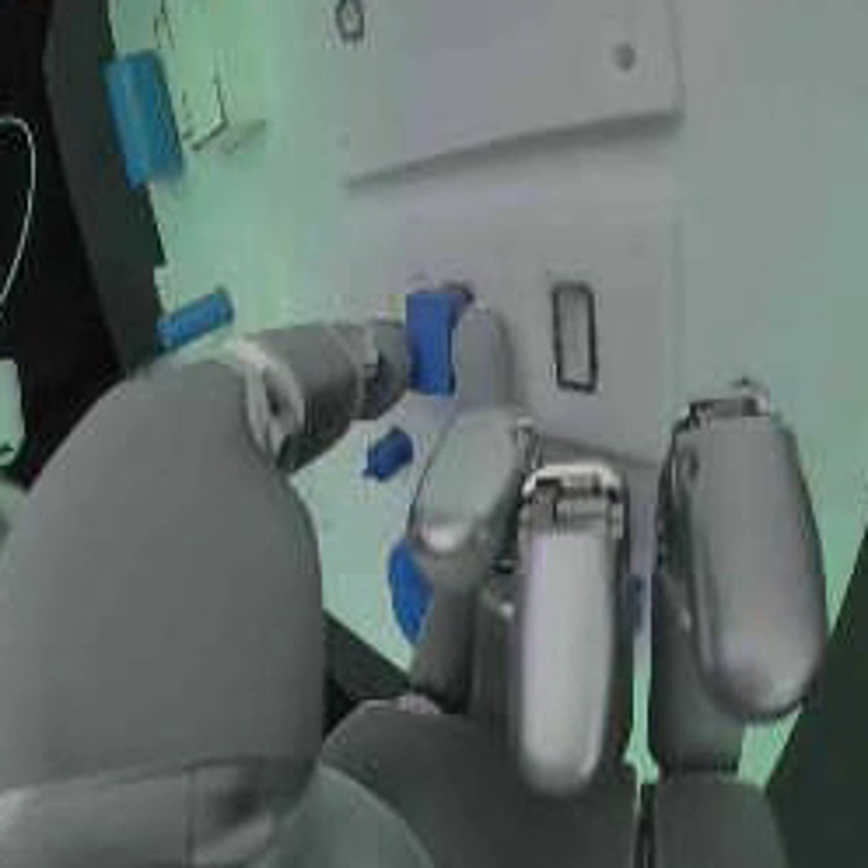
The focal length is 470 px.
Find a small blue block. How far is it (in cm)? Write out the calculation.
Pixel: (141, 110)
Edge pixels: (129, 58), (157, 178)
Size in the image = sqrt((157 - 129)**2 + (178 - 58)**2) = 123 px
Real size ~ 5.8 cm
Depth = focal length * real size / size in the image = 470 * 5.8 / 123 = 22.2 cm
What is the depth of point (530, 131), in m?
0.100
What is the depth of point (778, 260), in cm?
7.6
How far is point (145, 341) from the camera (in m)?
0.454
